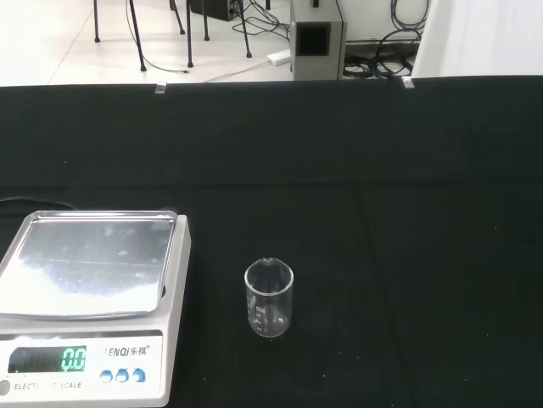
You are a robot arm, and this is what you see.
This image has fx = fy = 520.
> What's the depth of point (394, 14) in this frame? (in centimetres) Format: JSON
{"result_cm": 259.7}
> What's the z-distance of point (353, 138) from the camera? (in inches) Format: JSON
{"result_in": 35.4}
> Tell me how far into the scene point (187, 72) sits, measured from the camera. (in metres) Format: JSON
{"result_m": 2.612}
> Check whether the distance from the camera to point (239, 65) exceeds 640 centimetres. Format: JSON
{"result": false}
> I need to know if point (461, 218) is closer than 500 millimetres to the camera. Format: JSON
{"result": false}
